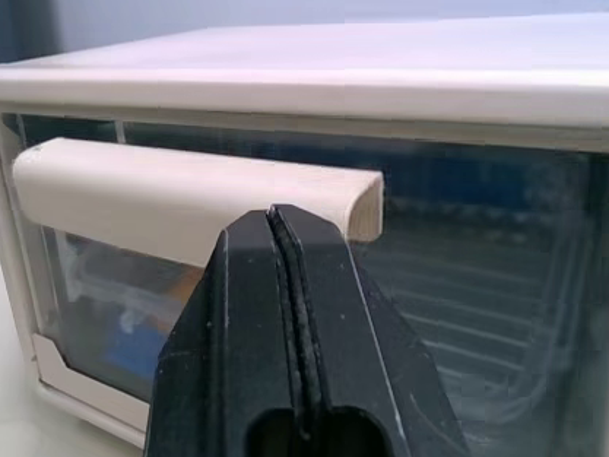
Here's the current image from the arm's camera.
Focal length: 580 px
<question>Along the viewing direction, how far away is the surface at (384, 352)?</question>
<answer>0.067m.</answer>
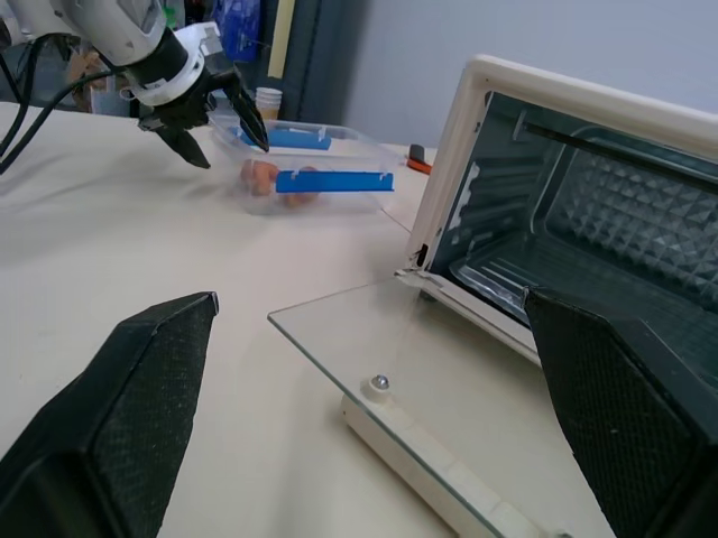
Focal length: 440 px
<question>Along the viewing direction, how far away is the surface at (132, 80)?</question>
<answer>0.360m.</answer>
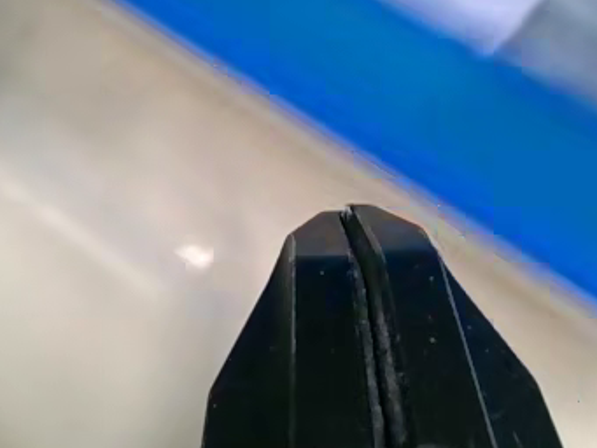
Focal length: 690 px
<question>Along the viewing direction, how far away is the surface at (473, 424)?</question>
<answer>0.061m.</answer>
